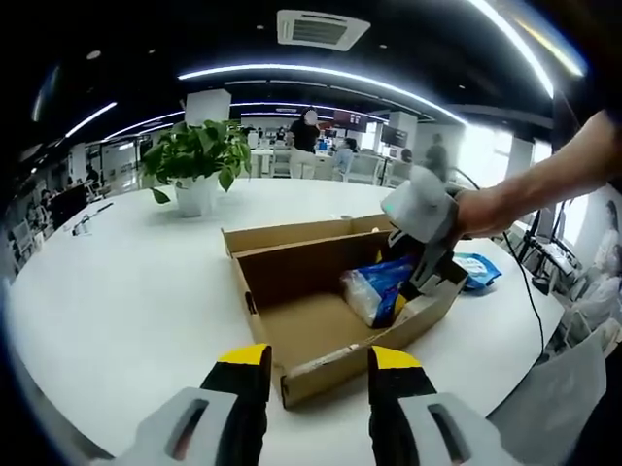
camera to pixel (x=456, y=164) distance pls
Answer in feet. Digits only. 12.0
What margin of depth does pixel (x=321, y=85) have over pixel (x=319, y=358) in feet? Digits only. 11.3
Which is farther from the spot the photo was taken from, pixel (x=378, y=286) or pixel (x=361, y=101)? pixel (x=361, y=101)
Out of pixel (x=237, y=141) and pixel (x=475, y=152), which is closer in? pixel (x=237, y=141)
What is the Euclidean distance between pixel (x=237, y=141) and pixel (x=319, y=358) in feet? Digits only. 2.0
